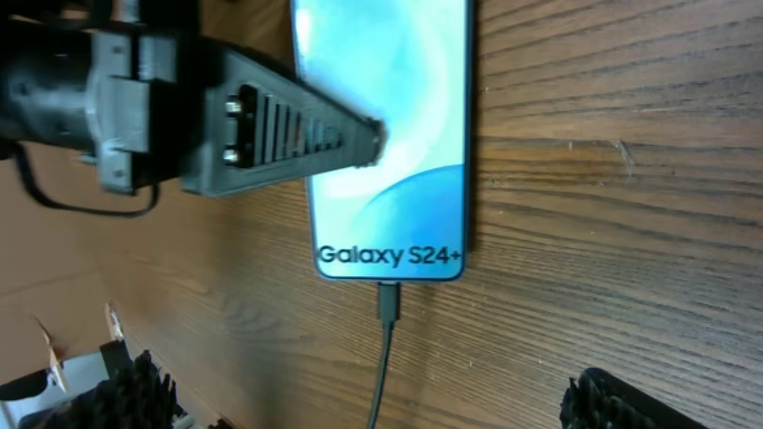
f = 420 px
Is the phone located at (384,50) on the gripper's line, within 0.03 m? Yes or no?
No
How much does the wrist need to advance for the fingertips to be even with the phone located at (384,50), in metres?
About 0.128 m
